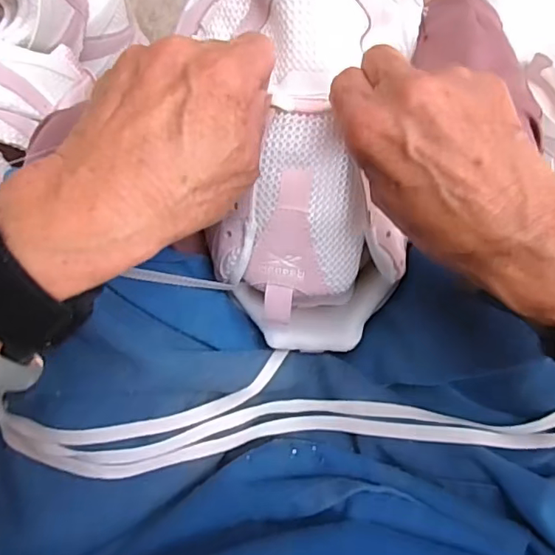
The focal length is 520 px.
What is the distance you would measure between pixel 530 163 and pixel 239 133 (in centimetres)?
11.7

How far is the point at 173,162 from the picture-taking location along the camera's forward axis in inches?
7.69

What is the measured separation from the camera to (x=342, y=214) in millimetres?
281

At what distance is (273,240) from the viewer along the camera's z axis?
27.9 cm

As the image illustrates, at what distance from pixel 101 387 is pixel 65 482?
6.8 cm

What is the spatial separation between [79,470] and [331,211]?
0.671 feet

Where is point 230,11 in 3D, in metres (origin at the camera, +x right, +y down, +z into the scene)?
(-0.027, -0.151, 0.278)

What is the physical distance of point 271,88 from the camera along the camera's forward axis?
0.269 meters

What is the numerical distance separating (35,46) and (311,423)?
1.148ft

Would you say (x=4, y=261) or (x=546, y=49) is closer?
(x=4, y=261)

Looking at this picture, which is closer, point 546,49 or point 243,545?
point 243,545

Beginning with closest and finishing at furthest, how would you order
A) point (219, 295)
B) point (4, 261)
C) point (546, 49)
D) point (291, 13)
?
1. point (4, 261)
2. point (291, 13)
3. point (219, 295)
4. point (546, 49)

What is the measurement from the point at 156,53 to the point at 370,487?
25.6 cm

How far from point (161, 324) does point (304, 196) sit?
108mm

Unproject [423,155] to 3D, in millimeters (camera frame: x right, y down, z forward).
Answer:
(57, -49, 195)

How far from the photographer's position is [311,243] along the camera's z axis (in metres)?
0.278

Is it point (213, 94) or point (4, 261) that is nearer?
point (4, 261)

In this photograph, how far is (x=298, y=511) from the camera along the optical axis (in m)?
0.308

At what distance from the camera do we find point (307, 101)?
26.5 cm

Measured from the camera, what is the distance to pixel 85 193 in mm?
188

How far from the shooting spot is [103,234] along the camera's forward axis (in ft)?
0.614

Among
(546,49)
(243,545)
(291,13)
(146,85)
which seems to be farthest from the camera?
(546,49)

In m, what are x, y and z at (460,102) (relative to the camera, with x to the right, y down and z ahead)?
(0.073, -0.070, 0.195)
